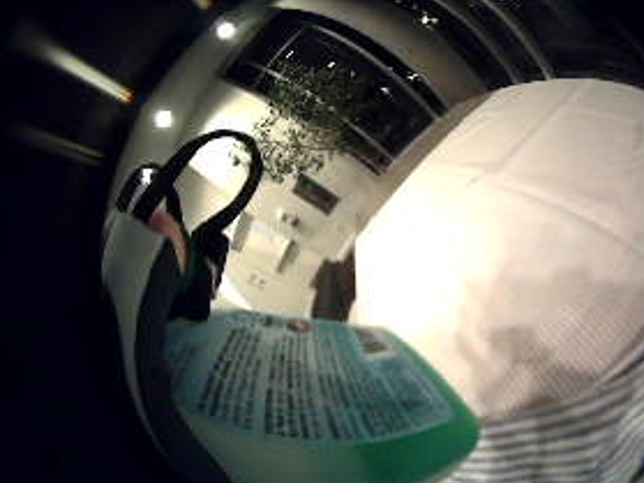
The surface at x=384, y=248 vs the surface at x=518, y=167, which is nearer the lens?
the surface at x=518, y=167
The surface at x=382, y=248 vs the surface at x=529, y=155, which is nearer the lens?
the surface at x=529, y=155
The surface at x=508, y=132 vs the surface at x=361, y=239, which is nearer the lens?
the surface at x=508, y=132
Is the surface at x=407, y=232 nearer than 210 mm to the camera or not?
no
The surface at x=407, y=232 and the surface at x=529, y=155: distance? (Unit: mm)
263 mm
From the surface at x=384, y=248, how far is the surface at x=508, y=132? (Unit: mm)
371 mm
